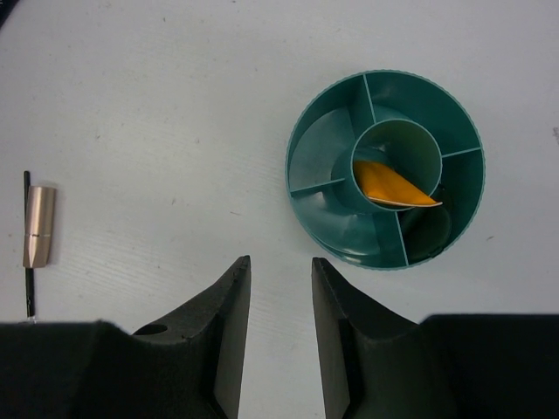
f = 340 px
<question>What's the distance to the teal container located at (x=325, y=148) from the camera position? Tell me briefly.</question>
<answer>Roughly 32.4 centimetres.</answer>
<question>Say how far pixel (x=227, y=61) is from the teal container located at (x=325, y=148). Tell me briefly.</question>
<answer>About 13.5 centimetres.</answer>
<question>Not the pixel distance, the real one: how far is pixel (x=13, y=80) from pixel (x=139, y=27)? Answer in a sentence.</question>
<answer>It's about 13.8 centimetres.</answer>
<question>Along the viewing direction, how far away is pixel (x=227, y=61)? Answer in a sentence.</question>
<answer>It's about 34.6 centimetres away.</answer>
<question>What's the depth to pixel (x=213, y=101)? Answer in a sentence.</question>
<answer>The depth is 34.5 centimetres.</answer>
